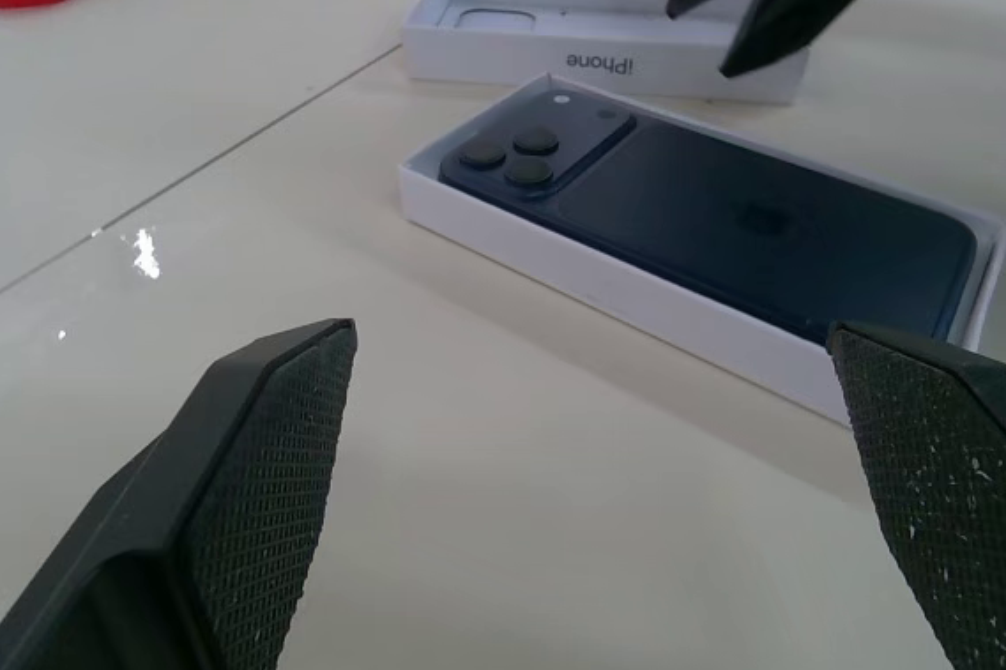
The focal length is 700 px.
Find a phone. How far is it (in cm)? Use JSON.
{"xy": [791, 244], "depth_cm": 20.6}
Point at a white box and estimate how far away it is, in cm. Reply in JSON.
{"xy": [791, 365], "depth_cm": 17.9}
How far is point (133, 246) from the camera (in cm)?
23.7
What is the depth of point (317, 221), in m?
0.247
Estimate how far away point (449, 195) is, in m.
0.225
